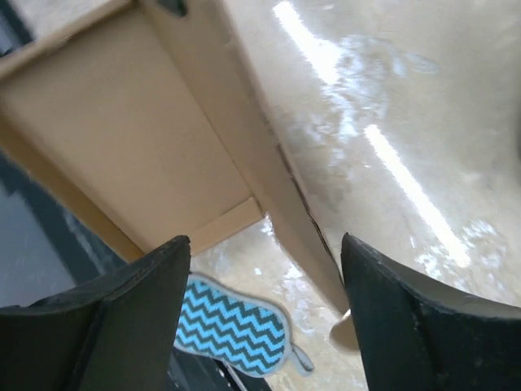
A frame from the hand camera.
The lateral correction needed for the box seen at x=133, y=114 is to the left.
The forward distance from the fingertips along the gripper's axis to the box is 13.7 cm.
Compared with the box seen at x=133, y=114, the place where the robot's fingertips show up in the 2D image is lower.
